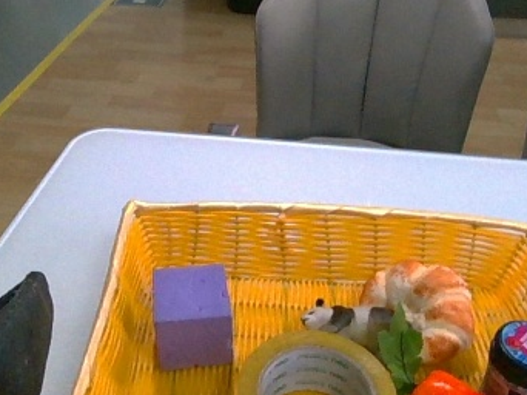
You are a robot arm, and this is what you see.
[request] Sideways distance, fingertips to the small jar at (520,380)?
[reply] Right 18 cm
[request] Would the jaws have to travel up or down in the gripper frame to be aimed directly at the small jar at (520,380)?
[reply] Down
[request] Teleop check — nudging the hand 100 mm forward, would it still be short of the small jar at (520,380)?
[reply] Yes
